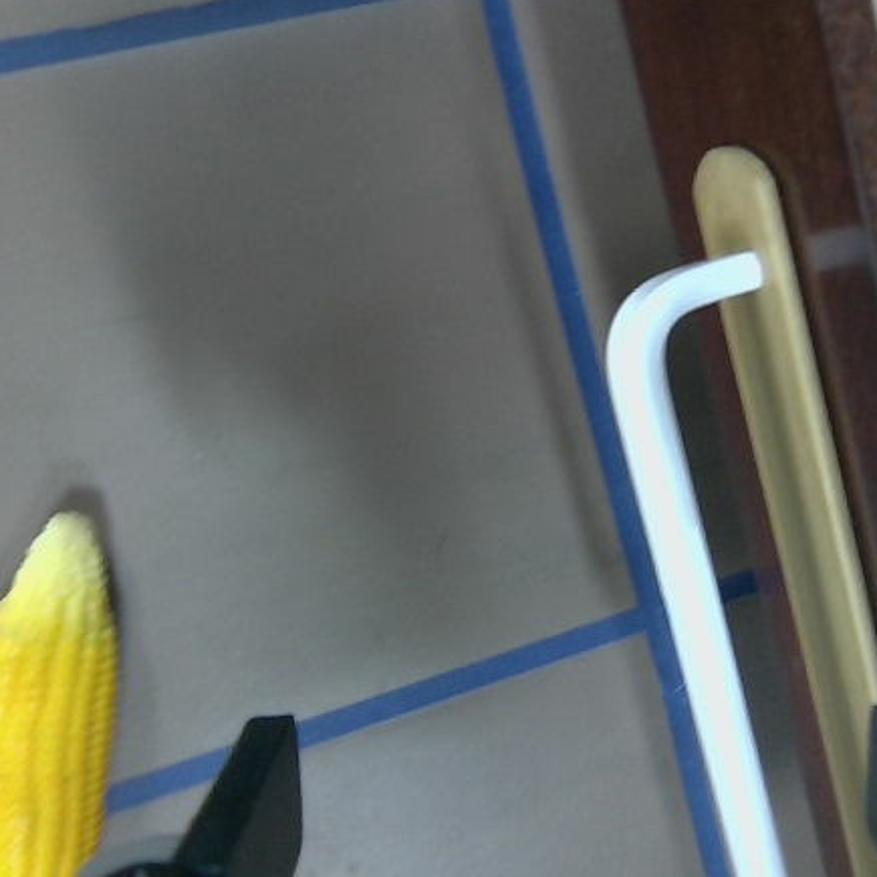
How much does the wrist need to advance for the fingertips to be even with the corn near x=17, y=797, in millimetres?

97 millimetres

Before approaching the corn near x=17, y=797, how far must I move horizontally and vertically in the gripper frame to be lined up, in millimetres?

152 millimetres to the left, then 68 millimetres down

